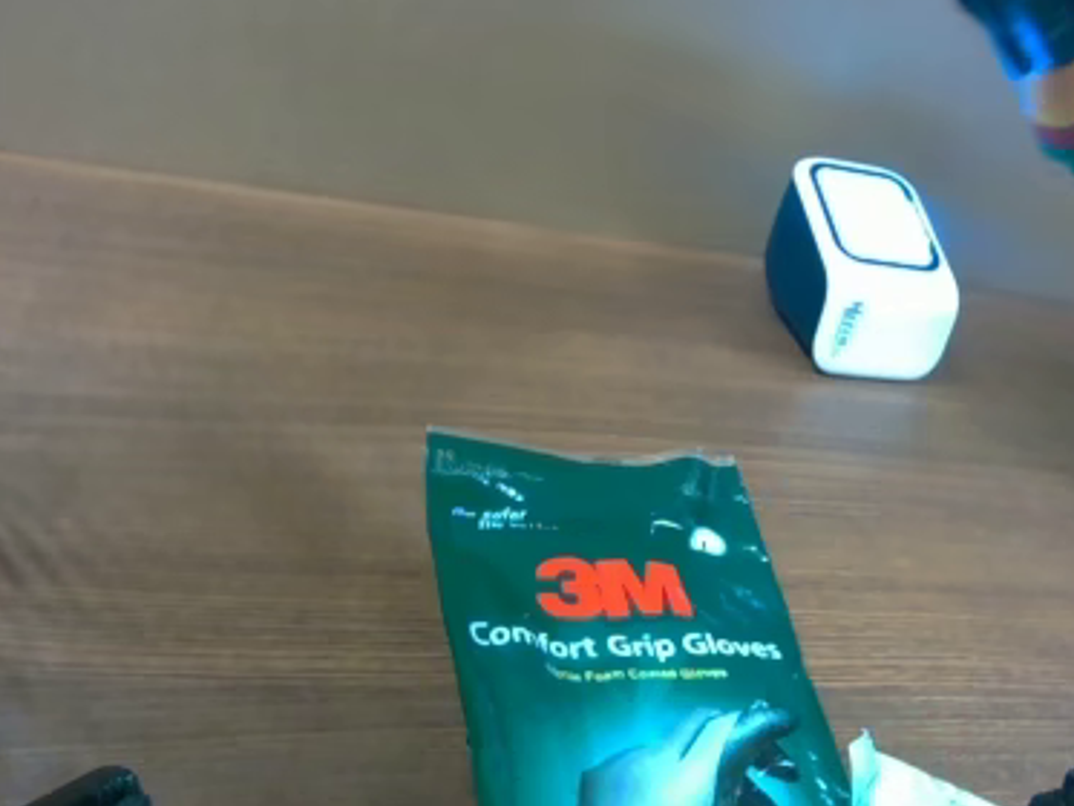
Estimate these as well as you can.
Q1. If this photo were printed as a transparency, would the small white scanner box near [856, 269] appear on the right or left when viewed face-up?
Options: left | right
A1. right

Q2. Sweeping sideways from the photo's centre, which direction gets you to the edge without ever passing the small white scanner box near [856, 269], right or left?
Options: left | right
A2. left

